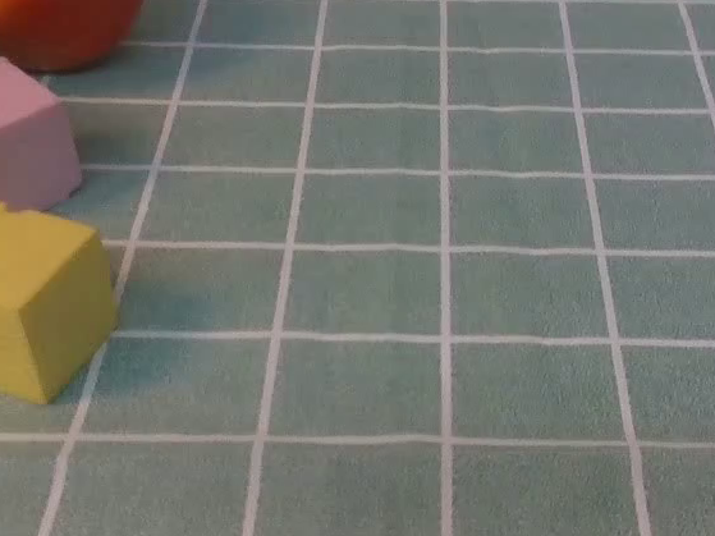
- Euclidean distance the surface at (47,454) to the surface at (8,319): 35 mm
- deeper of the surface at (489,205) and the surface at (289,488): the surface at (489,205)
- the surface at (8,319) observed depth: 289 mm
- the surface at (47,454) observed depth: 294 mm
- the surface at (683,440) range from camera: 288 mm
